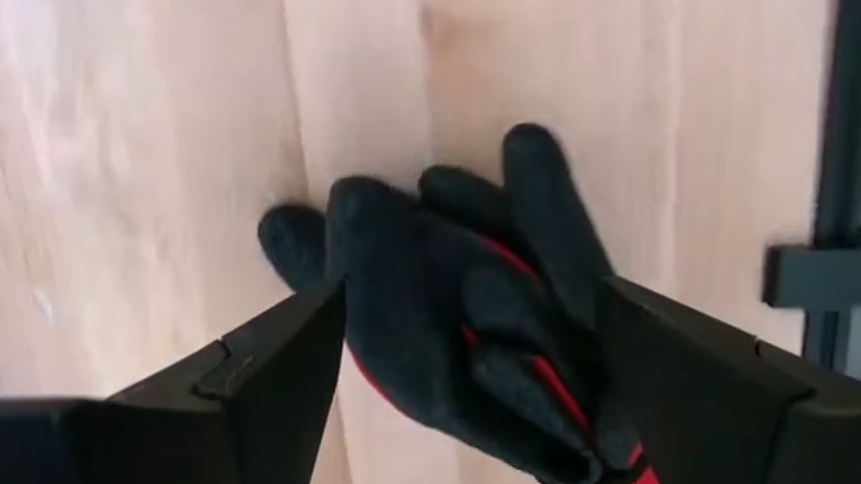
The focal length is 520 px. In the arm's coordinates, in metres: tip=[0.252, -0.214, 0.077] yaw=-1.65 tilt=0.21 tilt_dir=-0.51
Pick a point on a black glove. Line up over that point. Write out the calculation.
Black glove: at (471, 305)
Spot straight below the gripper: (448, 252)
Gap right in the image ≈ 0.006 m
Gap up in the image ≈ -0.016 m
Image right, in the arm's axes = (cos(yaw), sin(yaw)) = (cos(-1.65), sin(-1.65)) = (-0.079, -0.997)
Image up, in the arm's axes = (-sin(yaw), cos(yaw)) = (0.997, -0.079)
Move = gap right × image right + gap up × image up = 0.006 × (-0.079, -0.997) + (-0.016) × (0.997, -0.079) = (-0.016, -0.005) m
Target = tip + move = (0.252, -0.214) + (-0.016, -0.005) = (0.236, -0.219) m
Length of the move = √((-0.016)² + (-0.005)²) = 0.017 m
Lined up before the move (within 0.02 m)? 0.017 < 0.02, so yes
